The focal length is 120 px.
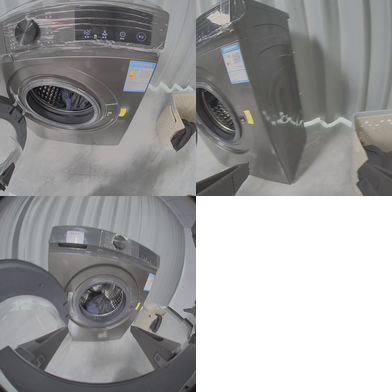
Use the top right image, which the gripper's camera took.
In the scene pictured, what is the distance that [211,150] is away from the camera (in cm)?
70.1

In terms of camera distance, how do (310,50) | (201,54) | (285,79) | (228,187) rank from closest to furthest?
(228,187) < (201,54) < (285,79) < (310,50)

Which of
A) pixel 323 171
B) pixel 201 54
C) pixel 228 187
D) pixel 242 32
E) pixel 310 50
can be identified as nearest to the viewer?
pixel 228 187

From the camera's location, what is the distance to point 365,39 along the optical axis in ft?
2.068

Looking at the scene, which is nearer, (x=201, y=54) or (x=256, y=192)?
(x=201, y=54)

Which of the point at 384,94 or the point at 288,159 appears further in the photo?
the point at 384,94

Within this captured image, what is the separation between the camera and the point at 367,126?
53.5 centimetres

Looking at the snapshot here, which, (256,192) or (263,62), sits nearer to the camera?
(263,62)

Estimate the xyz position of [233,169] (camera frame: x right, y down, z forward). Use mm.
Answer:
(-48, 55, 82)

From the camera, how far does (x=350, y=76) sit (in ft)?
2.636

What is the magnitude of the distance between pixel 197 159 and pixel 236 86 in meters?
1.008

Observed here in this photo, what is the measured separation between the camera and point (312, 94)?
0.954 metres

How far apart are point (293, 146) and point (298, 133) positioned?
0.109 m

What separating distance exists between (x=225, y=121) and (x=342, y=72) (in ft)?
2.801

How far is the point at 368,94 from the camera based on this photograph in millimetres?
836

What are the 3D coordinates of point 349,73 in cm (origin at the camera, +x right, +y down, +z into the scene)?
(38.9, -17.8, 80.0)

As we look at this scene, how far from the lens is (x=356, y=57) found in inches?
28.02

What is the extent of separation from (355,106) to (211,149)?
1074 millimetres

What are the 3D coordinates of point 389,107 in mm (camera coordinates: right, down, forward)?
(760, 70, 807)

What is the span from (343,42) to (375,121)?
1.799ft

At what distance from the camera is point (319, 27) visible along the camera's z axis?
26.86 inches

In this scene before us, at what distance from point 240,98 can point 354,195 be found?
684 millimetres

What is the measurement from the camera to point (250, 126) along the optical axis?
0.421m
